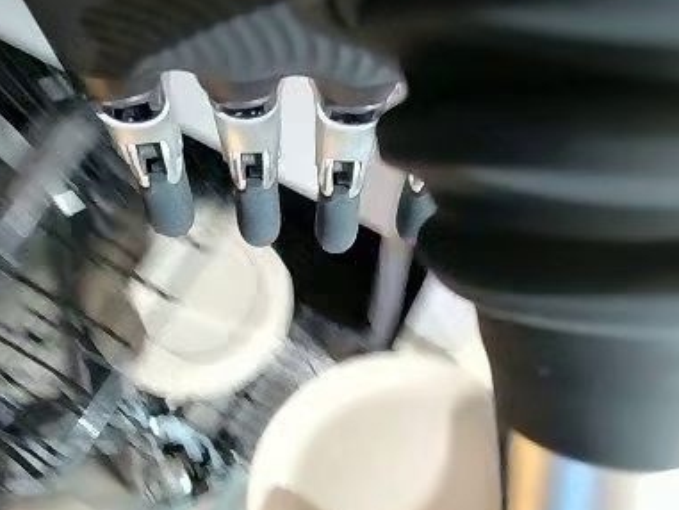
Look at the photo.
the depth at point 507,446, in inches? Digits only.
3.1
Point 350,480 or point 494,373: which one is nearer the camera?
point 494,373
What's the depth to point 658,509, in inches? Digits only.
2.8
Taking depth into account, what's the distance between point 25,491 and point 350,480, in inches? Digits only.
11.4
Say how far point 507,446 is from point 134,45. Measure in inches. Digits only.
3.2
is point 134,45 behind point 24,507 depth-wise
nope
From point 24,507, how far is point 494,373, in inches? Digits only.
19.2
